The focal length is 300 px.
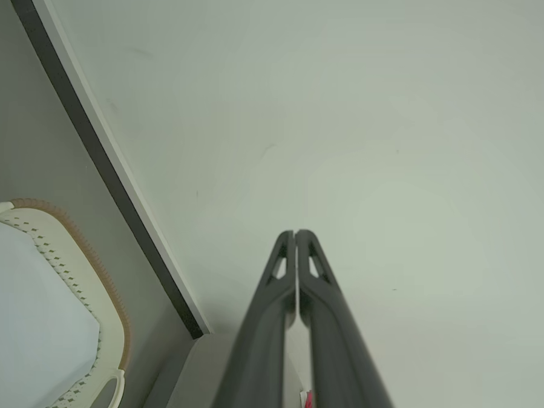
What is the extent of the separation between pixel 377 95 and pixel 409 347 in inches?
28.00

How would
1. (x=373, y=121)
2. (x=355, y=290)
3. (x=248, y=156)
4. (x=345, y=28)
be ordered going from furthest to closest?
1. (x=355, y=290)
2. (x=248, y=156)
3. (x=373, y=121)
4. (x=345, y=28)

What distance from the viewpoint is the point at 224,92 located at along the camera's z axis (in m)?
0.547

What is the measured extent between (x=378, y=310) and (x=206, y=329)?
50.5cm

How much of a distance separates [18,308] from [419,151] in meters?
0.681

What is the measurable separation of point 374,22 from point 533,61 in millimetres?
266

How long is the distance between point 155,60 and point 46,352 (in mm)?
496

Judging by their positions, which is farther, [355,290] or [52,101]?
[355,290]

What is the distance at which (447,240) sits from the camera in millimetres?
626

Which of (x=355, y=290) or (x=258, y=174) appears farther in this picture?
(x=355, y=290)

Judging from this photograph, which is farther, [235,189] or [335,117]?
[235,189]

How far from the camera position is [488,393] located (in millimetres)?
874

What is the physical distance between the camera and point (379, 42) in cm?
47.0

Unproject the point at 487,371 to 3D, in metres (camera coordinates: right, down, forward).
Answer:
(0.657, 0.511, 0.820)

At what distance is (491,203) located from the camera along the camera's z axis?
0.571 meters

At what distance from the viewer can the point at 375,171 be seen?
1.889 feet

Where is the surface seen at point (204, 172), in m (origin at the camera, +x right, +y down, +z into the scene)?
(-0.142, -0.065, 0.634)

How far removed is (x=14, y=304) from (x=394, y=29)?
678mm

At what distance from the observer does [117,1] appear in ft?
1.641

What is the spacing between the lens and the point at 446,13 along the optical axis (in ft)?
1.430

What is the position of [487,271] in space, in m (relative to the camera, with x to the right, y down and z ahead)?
(0.507, 0.159, 0.651)

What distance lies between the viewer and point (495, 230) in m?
0.597

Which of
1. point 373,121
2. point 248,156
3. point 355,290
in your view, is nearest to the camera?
point 373,121
